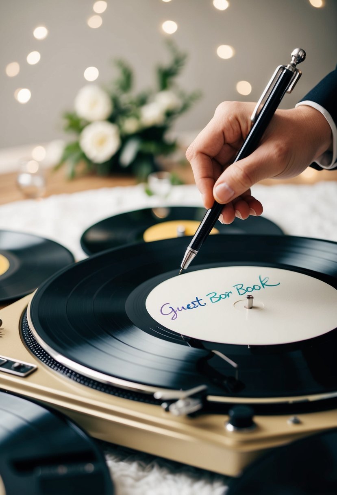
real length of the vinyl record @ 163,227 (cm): 28.5
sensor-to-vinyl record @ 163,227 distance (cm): 116.4
